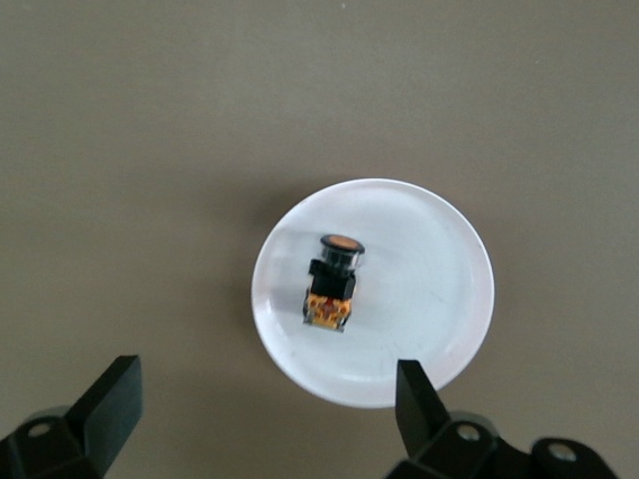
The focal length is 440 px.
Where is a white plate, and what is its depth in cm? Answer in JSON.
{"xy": [422, 305], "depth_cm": 34.5}
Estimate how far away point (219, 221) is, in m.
0.350
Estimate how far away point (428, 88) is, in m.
0.324
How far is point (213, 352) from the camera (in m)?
0.369
